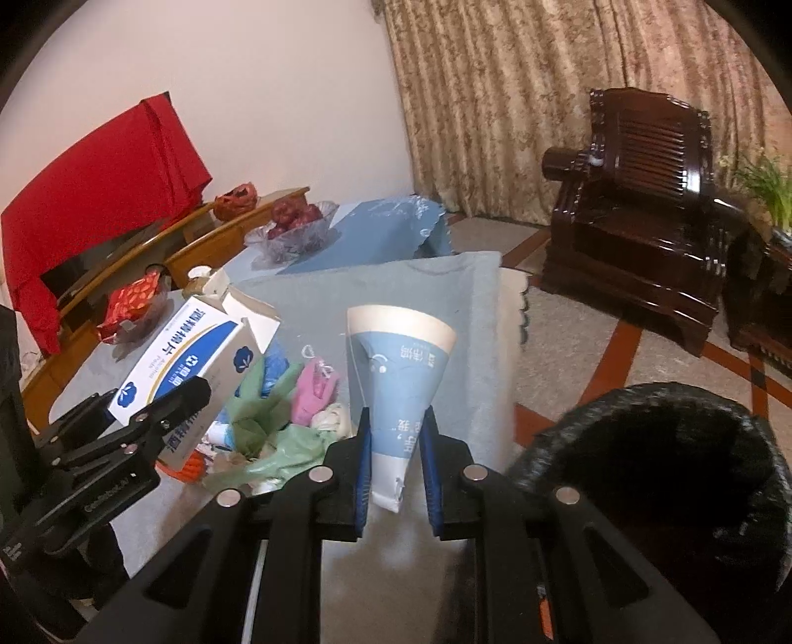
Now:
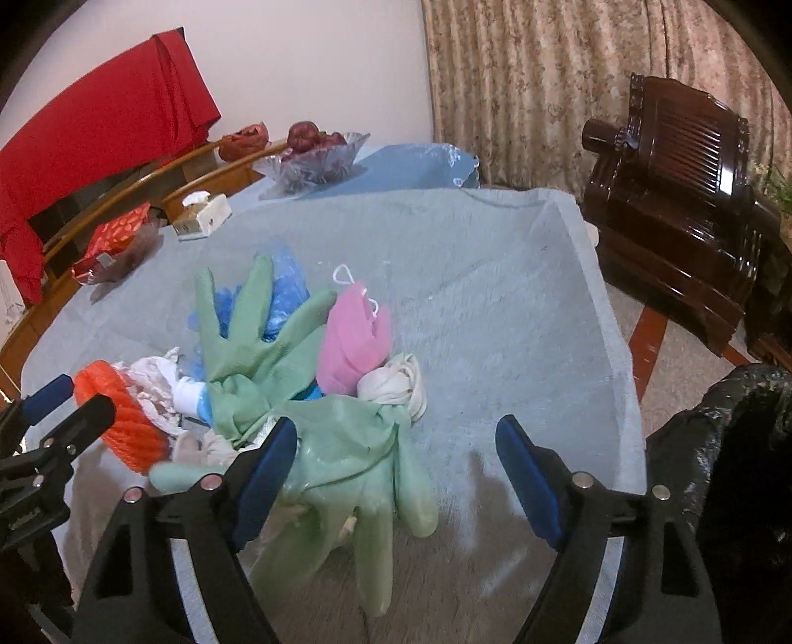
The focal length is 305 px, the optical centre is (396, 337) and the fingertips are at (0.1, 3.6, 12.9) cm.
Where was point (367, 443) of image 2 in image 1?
[308, 449]
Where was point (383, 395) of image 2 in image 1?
[322, 425]
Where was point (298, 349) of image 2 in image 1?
[281, 402]
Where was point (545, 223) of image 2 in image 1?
[461, 288]
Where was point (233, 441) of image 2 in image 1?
[246, 456]
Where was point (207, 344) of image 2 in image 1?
[227, 401]
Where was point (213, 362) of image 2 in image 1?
[232, 412]
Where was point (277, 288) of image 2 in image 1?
[268, 363]
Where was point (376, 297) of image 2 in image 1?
[333, 362]
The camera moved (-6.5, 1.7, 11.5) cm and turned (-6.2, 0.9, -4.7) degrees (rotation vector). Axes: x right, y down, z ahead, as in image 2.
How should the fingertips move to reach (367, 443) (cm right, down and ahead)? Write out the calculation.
Same point in image 1: (308, 449)
Lens distortion: too large to triangulate
Depth ≈ 10.8 cm
Right of the camera ≈ -1.1 cm
Down from the camera ≈ 3.9 cm
From the fingertips = (right, down, depth) - fingertips = (-1.1, 3.9, 10.8) - (0.1, 3.6, 12.9) = (-1.2, 0.3, -2.1) cm
Would the fingertips close on that exact spot? yes
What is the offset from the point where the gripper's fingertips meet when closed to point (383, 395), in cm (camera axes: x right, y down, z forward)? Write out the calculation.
Same point in image 1: (322, 425)
Lens distortion: too large to triangulate
Depth ≈ 13.9 cm
Right of the camera = (x - centre x) · depth / focal length = (383 - 396) · 13.9 / 305 = -0.6 cm
Down from the camera = (y - centre y) · depth / focal length = (395 - 337) · 13.9 / 305 = 2.6 cm
From the fingertips = (right, down, depth) - fingertips = (-0.6, 2.6, 13.9) - (0.1, 3.6, 12.9) = (-0.7, -1.0, 1.0) cm
Would the fingertips close on that exact spot? maybe
